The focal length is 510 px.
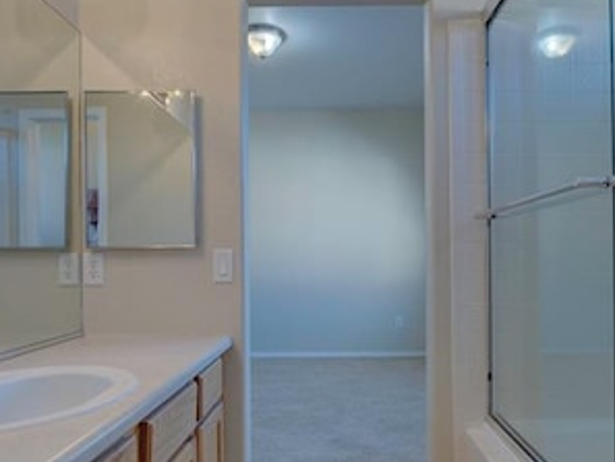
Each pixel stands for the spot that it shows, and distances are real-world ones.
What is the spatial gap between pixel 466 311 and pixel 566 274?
0.44 meters

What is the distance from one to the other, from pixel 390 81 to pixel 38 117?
325 centimetres

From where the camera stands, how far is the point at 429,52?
199cm

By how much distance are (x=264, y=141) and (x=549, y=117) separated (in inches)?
159

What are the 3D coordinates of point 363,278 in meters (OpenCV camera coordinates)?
(0.65, 0.51, 5.33)

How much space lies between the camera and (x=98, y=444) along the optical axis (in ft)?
3.07

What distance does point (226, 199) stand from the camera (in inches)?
80.6

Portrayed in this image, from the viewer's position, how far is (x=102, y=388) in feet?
4.56

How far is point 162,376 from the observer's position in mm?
1358

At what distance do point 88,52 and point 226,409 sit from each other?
1479 mm

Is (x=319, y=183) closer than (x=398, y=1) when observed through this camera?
No

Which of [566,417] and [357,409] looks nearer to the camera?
[566,417]

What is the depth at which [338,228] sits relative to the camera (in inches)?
211

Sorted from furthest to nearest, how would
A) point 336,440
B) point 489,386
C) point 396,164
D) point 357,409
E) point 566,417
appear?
point 396,164
point 357,409
point 336,440
point 489,386
point 566,417

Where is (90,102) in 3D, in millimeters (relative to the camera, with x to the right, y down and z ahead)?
(-804, -490, 2112)

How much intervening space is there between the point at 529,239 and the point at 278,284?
12.7 ft

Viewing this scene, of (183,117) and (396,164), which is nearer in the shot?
(183,117)

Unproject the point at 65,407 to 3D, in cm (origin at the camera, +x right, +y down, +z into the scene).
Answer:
(-61, 46, 140)

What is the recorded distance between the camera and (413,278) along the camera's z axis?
5255 millimetres

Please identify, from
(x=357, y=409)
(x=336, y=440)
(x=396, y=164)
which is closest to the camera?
(x=336, y=440)

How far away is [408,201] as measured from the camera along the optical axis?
208 inches

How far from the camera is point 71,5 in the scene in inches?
82.7

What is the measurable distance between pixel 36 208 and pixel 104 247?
0.93ft
